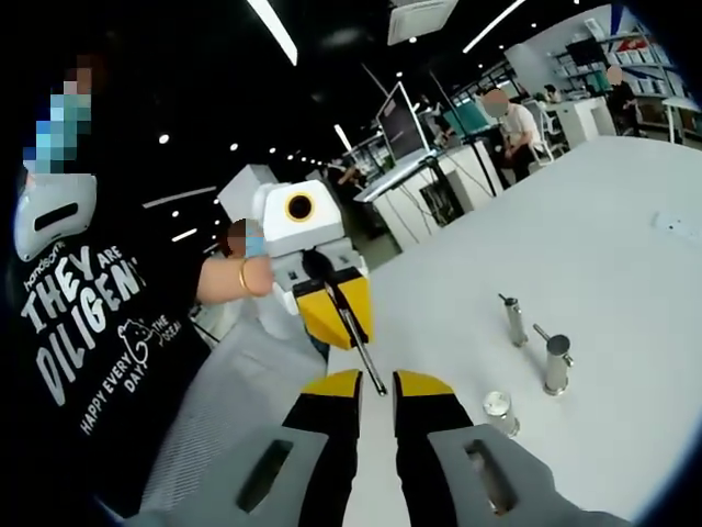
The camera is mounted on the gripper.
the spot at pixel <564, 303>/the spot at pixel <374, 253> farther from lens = spot at pixel <374, 253>
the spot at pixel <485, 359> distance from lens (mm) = 216
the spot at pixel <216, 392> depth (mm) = 230
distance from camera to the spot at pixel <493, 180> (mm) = 1838
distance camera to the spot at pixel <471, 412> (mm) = 175
